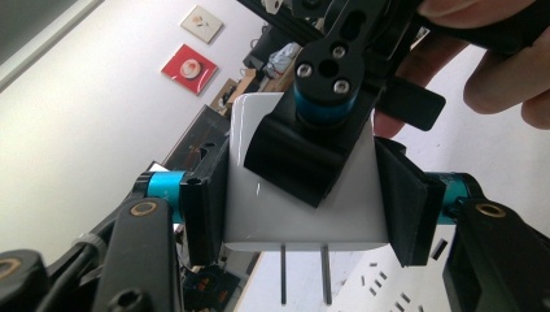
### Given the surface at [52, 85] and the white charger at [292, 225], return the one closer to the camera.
the white charger at [292, 225]

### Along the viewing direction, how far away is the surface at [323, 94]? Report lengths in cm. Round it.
~9 cm

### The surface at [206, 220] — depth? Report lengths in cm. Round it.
~7 cm

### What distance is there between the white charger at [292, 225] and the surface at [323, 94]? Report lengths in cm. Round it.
~4 cm

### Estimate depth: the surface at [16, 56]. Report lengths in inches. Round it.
~108 in

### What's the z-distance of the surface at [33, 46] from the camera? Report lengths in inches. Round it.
~111 in

